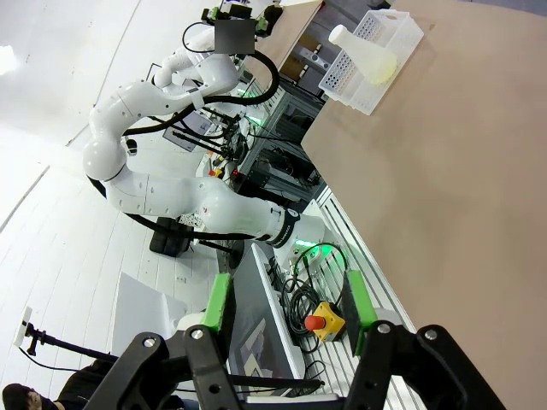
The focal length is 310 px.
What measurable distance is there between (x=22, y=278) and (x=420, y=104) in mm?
2343

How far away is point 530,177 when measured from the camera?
0.329m

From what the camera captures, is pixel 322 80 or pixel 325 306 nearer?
pixel 325 306

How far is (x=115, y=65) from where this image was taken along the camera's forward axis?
11.153 ft

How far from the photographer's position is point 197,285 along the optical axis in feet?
8.651

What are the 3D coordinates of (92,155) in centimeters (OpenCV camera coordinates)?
(-41.3, -12.5, 61.1)

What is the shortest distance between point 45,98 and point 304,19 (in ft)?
12.519

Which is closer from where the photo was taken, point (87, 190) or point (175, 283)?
point (175, 283)

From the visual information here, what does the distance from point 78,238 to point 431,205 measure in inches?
101.93

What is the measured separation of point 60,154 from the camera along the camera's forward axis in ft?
9.878

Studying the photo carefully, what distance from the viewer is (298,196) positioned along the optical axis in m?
2.272

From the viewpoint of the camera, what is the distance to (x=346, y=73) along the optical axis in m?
0.839

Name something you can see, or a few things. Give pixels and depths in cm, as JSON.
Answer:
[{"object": "table", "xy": [444, 171], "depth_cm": 47.6}, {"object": "translucent flask", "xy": [363, 51], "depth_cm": 61.7}, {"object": "yellow-green liquid", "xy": [380, 67], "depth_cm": 64.5}]

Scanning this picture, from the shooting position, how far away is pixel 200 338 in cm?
10.0

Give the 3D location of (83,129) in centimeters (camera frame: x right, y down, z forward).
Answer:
(-268.7, -114.4, 366.6)

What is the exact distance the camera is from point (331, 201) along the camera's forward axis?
3.172 ft

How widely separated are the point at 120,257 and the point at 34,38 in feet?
11.123

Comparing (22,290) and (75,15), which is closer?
(22,290)
